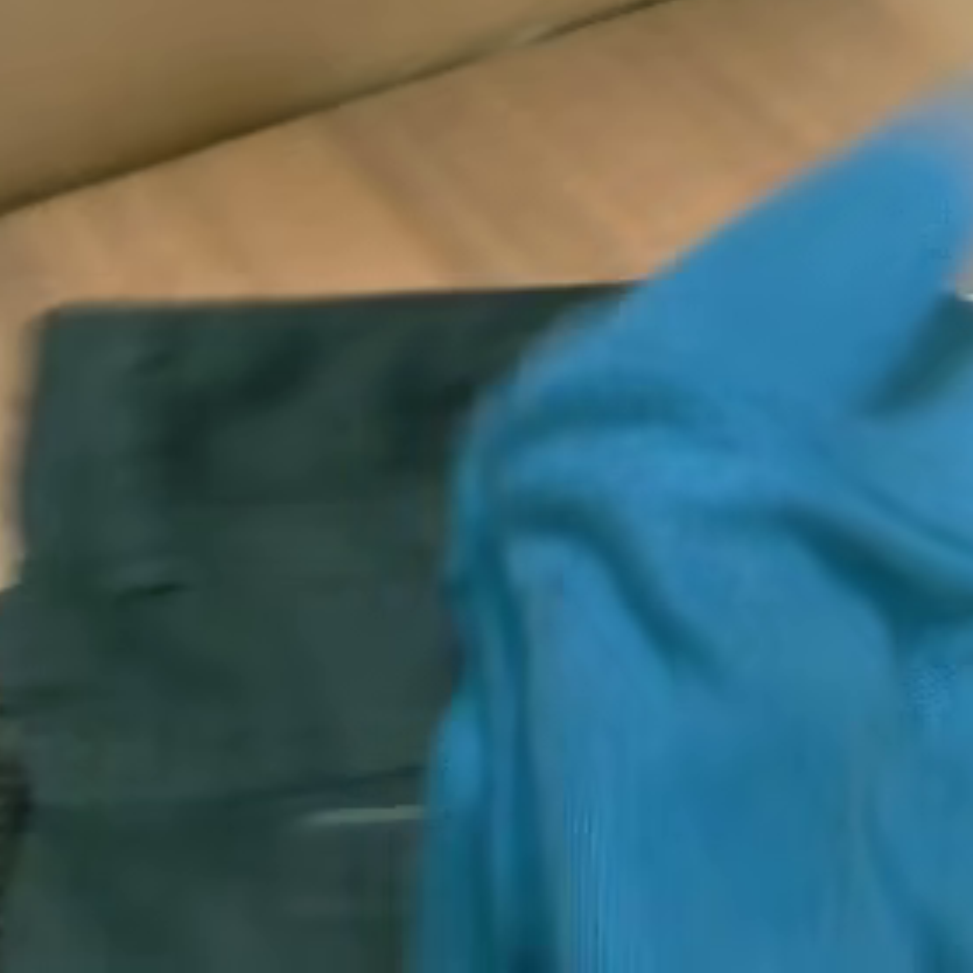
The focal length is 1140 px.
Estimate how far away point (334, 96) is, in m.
0.418
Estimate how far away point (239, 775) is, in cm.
26.3
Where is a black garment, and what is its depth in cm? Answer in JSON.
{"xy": [208, 642], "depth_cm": 27.7}
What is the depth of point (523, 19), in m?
0.450
